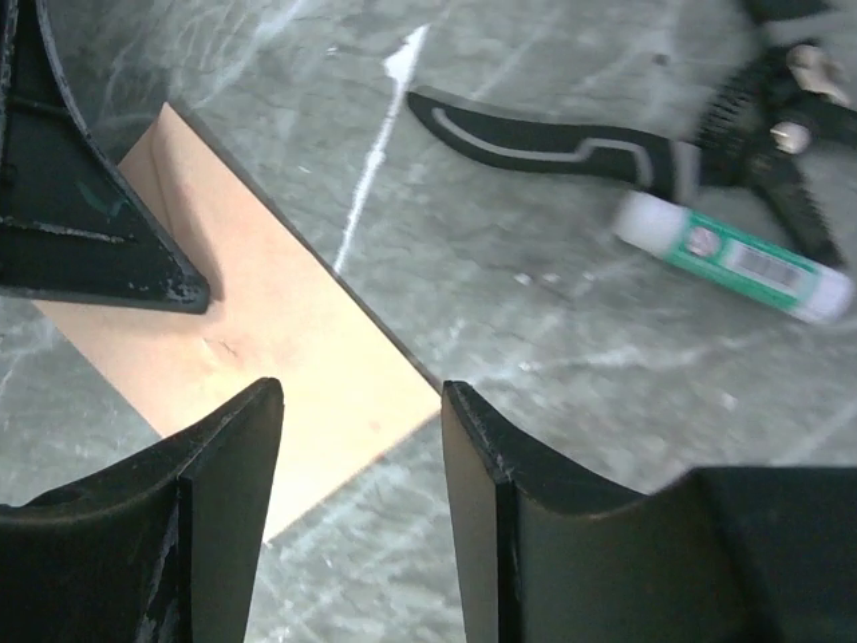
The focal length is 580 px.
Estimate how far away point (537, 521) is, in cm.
6.0
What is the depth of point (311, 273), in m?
0.234
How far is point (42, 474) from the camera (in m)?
0.282
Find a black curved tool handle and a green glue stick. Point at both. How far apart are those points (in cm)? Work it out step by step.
Black curved tool handle: pixel (773, 177), depth ≈ 19.7 cm
Green glue stick: pixel (730, 257), depth ≈ 19.4 cm
Difference across the image ≈ 3.2 cm
Depth difference = 19.7 - 19.4 = 0.3 cm
Total distance = sqrt(difference across the image^2 + depth difference^2) = sqrt(3.2^2 + 0.3^2) = 3.2 cm
